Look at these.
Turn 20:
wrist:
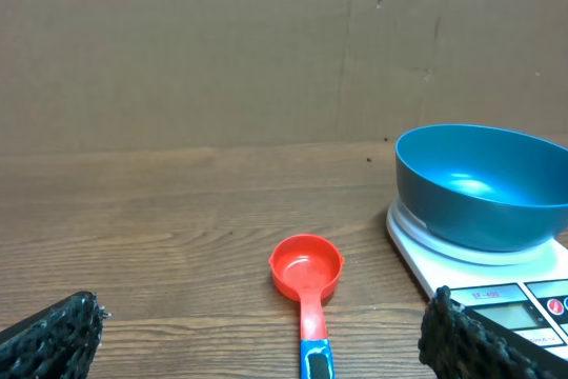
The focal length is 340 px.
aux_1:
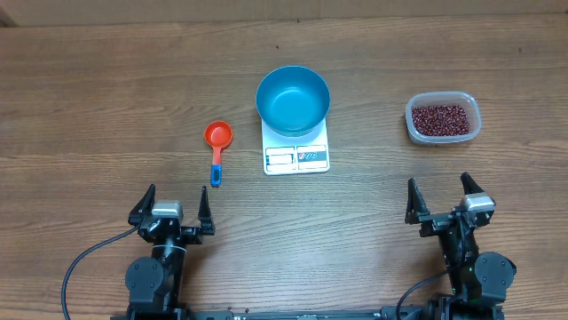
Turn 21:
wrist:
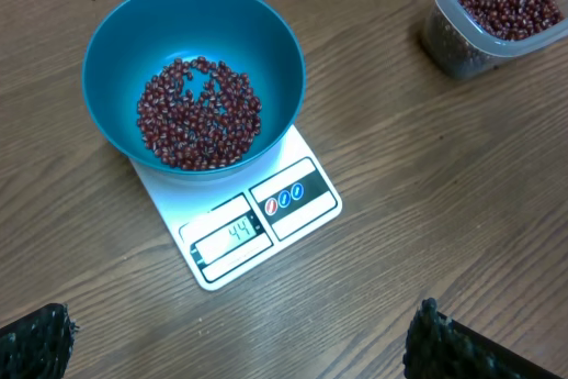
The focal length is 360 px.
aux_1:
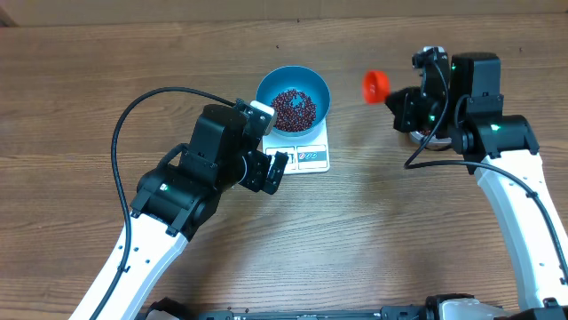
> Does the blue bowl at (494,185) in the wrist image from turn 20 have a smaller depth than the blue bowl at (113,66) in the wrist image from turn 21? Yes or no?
no
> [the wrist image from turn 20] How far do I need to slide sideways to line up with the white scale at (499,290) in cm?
right by 19.5
